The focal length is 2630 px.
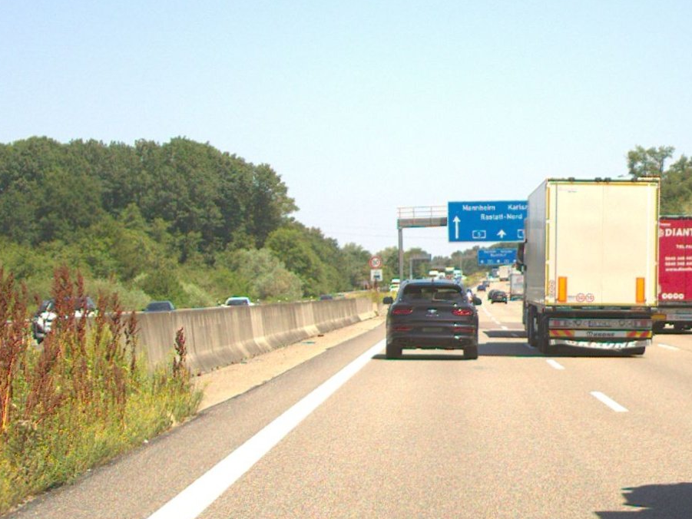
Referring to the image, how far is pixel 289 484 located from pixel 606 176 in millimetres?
39006

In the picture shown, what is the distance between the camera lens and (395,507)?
17762mm

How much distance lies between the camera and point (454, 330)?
54277 millimetres

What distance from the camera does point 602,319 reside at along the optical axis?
191ft

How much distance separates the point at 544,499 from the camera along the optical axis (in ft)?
60.8

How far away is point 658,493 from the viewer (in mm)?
18934

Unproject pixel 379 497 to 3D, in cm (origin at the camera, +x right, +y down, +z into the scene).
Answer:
(24, 168, 1862)

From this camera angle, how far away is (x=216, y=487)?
19.4 m

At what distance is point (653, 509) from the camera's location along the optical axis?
1762 cm

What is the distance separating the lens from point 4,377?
70.0 feet

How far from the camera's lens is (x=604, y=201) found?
190 ft

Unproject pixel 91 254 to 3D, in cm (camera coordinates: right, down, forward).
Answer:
(-283, -5, 2944)

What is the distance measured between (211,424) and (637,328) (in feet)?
103

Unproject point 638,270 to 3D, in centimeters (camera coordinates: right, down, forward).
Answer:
(645, 23, 5785)
